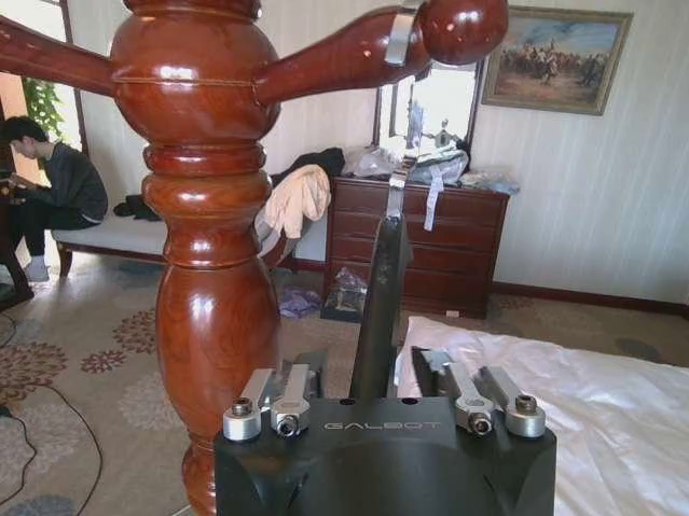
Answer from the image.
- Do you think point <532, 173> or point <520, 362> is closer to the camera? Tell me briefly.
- That would be point <520, 362>.
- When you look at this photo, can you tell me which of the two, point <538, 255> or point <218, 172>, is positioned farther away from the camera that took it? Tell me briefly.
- That's point <538, 255>.
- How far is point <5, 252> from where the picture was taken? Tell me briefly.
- Approximately 2.70 m.
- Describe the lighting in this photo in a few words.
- daylight, with bright overexposed window areas
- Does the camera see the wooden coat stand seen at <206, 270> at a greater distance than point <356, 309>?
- no
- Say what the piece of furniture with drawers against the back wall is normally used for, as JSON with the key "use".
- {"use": "storing clothes and other belongings"}
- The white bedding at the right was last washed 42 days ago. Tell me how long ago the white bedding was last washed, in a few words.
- 42 days ago
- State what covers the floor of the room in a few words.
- a carpet with a floral pattern
